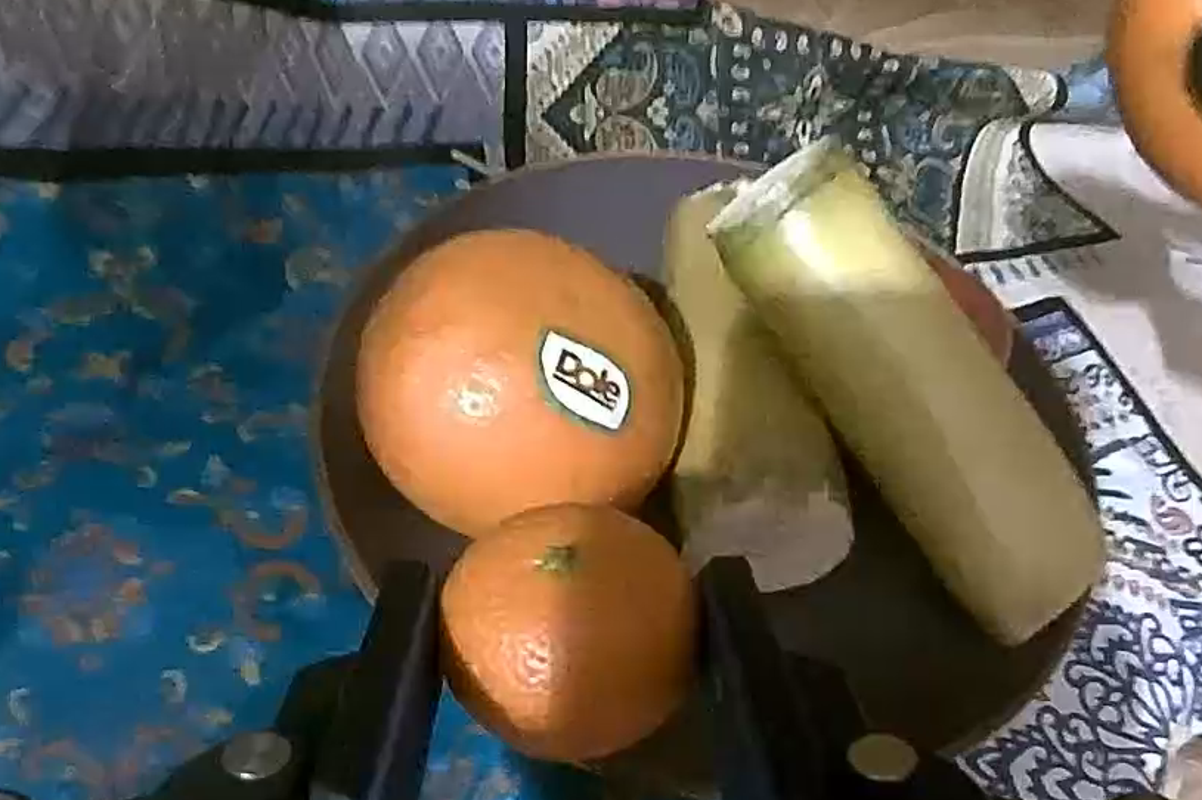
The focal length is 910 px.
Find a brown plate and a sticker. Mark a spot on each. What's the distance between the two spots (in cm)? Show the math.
Brown plate: pixel (928, 678), depth ≈ 17.0 cm
Sticker: pixel (584, 378), depth ≈ 16.0 cm
Difference across the image ≈ 9.6 cm
Depth difference = 17.0 - 16.0 = 1.0 cm
Straight-line distance = √(difference across the image² + depth difference²) = √(9.6² + 1.0²) = 9.7 cm
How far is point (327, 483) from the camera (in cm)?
18.0
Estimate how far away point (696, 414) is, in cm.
18.8
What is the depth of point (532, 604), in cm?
10.2
